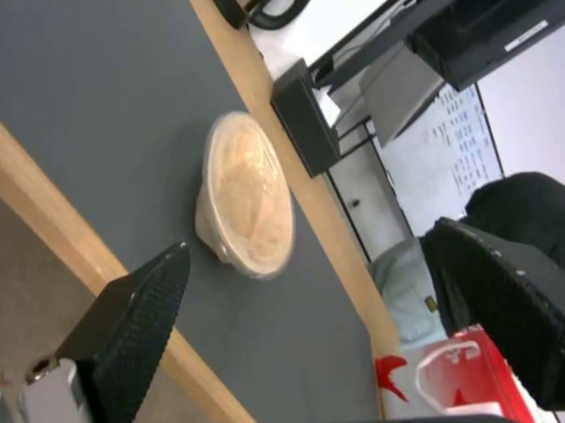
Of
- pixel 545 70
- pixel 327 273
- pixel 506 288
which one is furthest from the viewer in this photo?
pixel 545 70

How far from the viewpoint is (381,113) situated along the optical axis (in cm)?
184.8

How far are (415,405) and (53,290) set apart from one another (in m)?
1.045

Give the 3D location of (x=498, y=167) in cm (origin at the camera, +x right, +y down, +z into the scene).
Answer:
(187.4, -28.7, 252.5)

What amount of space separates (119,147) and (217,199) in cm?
9.6

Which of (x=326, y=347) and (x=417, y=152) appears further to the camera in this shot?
(x=417, y=152)

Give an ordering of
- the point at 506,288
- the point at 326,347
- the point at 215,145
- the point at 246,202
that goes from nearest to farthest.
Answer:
the point at 506,288 → the point at 215,145 → the point at 246,202 → the point at 326,347

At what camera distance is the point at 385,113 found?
1.813m

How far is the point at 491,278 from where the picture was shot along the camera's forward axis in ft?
0.292

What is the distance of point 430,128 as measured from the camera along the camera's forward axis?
8.321 feet

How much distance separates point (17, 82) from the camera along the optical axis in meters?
0.212

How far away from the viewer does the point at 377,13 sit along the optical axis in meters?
0.699

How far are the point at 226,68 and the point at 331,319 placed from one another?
416 millimetres

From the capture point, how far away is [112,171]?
0.848 feet

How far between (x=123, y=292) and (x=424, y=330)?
4.354ft

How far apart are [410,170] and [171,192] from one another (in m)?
2.738

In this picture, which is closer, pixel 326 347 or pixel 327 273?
pixel 326 347

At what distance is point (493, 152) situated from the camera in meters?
2.490

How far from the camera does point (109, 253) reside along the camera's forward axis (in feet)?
0.752

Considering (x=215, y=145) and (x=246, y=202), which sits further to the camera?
(x=246, y=202)

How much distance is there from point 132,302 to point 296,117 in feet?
2.228

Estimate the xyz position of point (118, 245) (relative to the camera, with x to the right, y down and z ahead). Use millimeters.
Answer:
(-132, 21, 238)

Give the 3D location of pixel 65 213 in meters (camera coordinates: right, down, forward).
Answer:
(-0.154, 0.001, 0.210)
